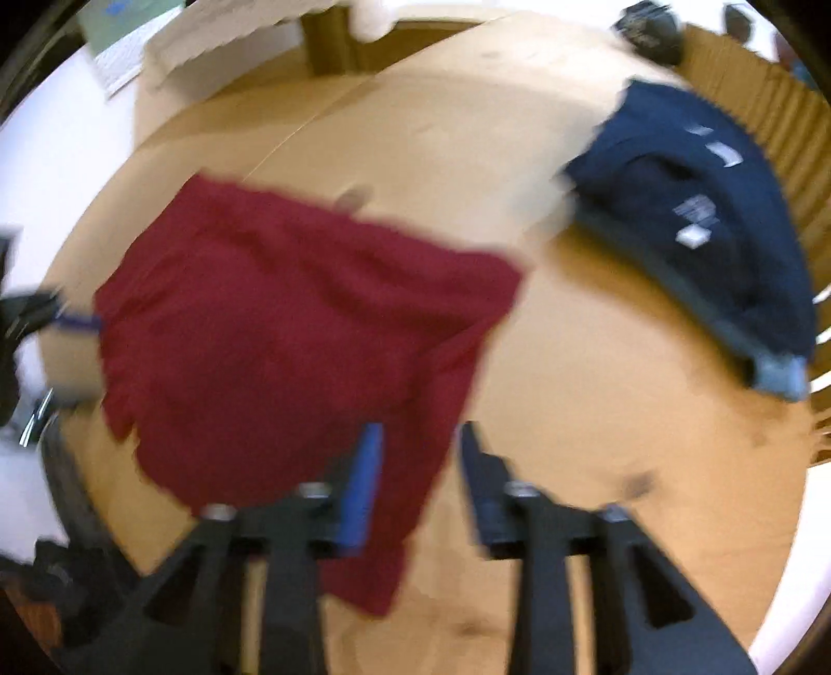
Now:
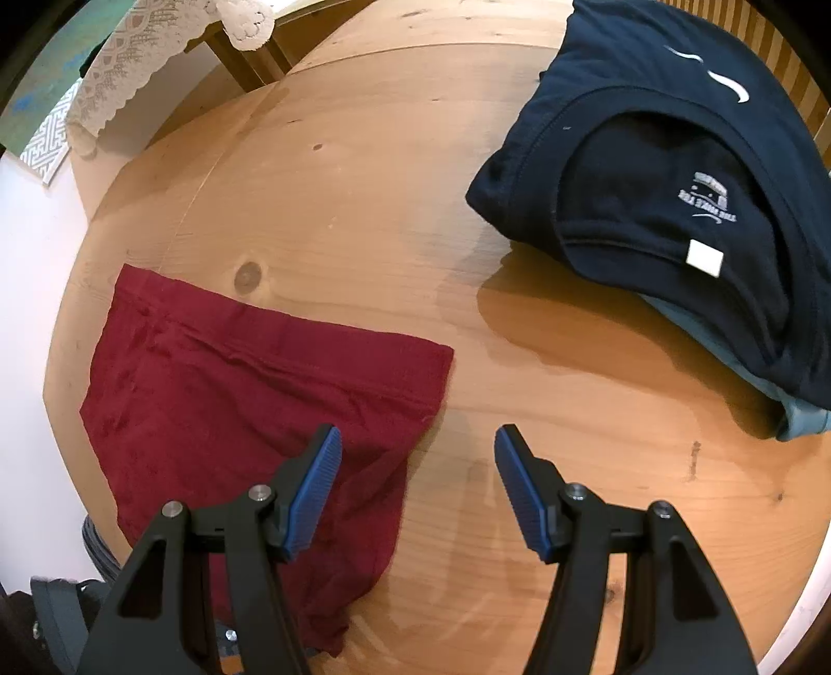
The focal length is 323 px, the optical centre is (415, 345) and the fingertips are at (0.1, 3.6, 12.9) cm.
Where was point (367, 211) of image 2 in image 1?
[460, 176]
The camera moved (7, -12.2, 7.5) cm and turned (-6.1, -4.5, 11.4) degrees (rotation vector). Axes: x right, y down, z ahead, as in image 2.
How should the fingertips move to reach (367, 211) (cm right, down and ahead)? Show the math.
Same point in image 1: (460, 176)
Lens distortion: too large to triangulate
Estimated depth ≈ 21.0 cm
Right of the camera ≈ -3.4 cm
Down from the camera ≈ -9.3 cm
Offset = (right, down, depth) - fingertips = (-3.4, -9.3, 21.0) - (0.1, 3.6, 12.9) = (-3.5, -12.9, 8.1) cm
Between the fingers? no
